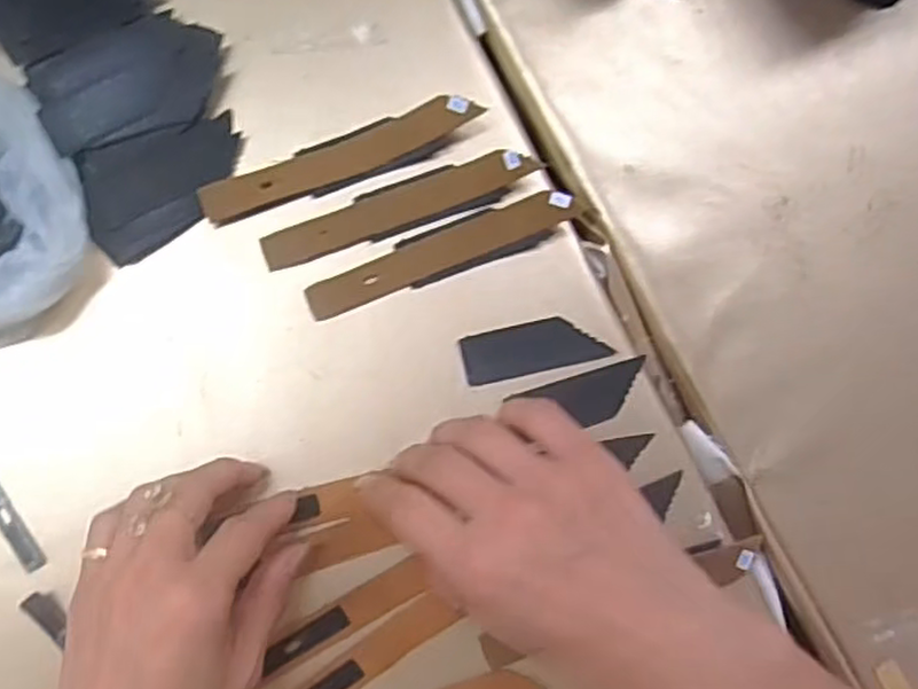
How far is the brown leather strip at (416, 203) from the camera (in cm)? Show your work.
Opposite edges: (264, 255), (536, 161)
Physical size ≈ 13.0 cm
Size in the image = √((536 - 264)² + (255 - 161)²) = 288 px
Focal length ≈ 790 px
Distance from the camera = focal length × physical size / size in the image = 790 × 13.0 / 288 = 35.7 cm
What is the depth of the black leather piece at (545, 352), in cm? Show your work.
Opposite edges: (466, 382), (615, 350)
Physical size ≈ 6.9 cm
Size in the image = √((615 - 466)² + (382 - 350)²) = 152 px
Distance from the camera = focal length × physical size / size in the image = 790 × 6.9 / 152 = 35.9 cm
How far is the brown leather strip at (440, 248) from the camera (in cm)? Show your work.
Opposite edges: (306, 301), (574, 204)
Physical size ≈ 12.8 cm
Size in the image = √((574 - 306)² + (301 - 204)²) = 285 px
Distance from the camera = focal length × physical size / size in the image = 790 × 12.8 / 285 = 35.5 cm
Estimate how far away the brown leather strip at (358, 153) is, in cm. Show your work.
Opposite edges: (203, 215), (482, 107)
Physical size ≈ 13.4 cm
Size in the image = √((482 - 203)² + (215 - 107)²) = 299 px
Distance from the camera = focal length × physical size / size in the image = 790 × 13.4 / 299 = 35.4 cm
